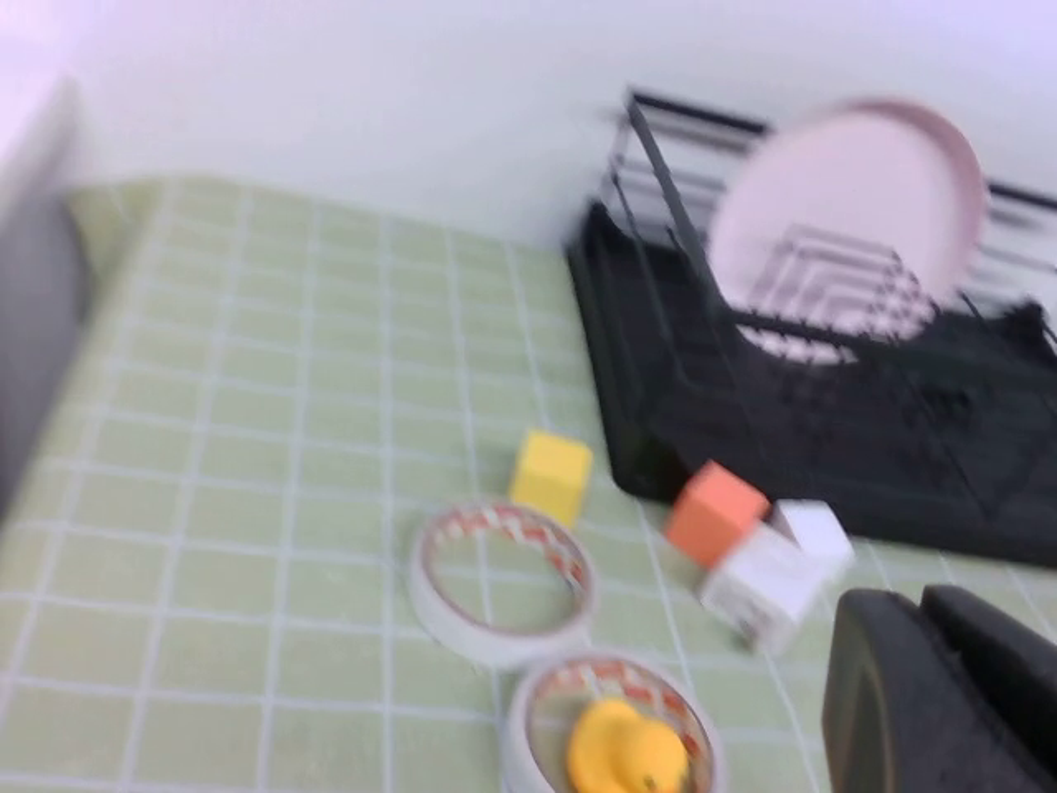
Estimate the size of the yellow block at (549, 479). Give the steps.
Actual size ≈ 4.1 cm
Opposite edges: (541, 512), (561, 438)
Size in the image = √((561 - 541)² + (512 - 438)²) = 77 px
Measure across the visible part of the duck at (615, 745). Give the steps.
Actual size ≈ 4.8 cm
Opposite edges: (567, 745), (682, 745)
Size in the image = 682 - 567 = 115 px
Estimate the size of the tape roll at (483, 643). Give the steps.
Actual size ≈ 9.0 cm
Opposite edges: (408, 585), (595, 585)
Size in the image = 595 - 408 = 187 px
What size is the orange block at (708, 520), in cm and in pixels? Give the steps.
Actual size ≈ 4.9 cm
Opposite edges: (685, 552), (740, 479)
Size in the image = √((740 - 685)² + (552 - 479)²) = 91 px
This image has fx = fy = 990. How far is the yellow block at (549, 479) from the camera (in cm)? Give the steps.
Depth = focal length · actual size / size in the image = 990 · 4.1 / 77 = 52.7 cm
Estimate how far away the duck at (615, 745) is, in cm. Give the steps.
Depth = focal length · actual size / size in the image = 990 · 4.8 / 115 = 41.3 cm
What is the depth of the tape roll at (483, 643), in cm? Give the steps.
Depth = focal length · actual size / size in the image = 990 · 9.0 / 187 = 47.6 cm
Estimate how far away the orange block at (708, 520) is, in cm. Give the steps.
Depth = focal length · actual size / size in the image = 990 · 4.9 / 91 = 53.3 cm
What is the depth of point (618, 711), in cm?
41.7
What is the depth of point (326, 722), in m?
0.40
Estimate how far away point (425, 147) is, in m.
0.74
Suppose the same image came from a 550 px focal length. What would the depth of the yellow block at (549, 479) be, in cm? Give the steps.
Depth = focal length · actual size / size in the image = 550 · 4.1 / 77 = 29.3 cm
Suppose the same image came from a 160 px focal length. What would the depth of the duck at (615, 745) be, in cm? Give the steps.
Depth = focal length · actual size / size in the image = 160 · 4.8 / 115 = 6.7 cm
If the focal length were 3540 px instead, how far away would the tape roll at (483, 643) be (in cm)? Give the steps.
Depth = focal length · actual size / size in the image = 3540 · 9.0 / 187 = 170.4 cm
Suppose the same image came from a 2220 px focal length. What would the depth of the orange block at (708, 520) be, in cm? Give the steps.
Depth = focal length · actual size / size in the image = 2220 · 4.9 / 91 = 119.5 cm
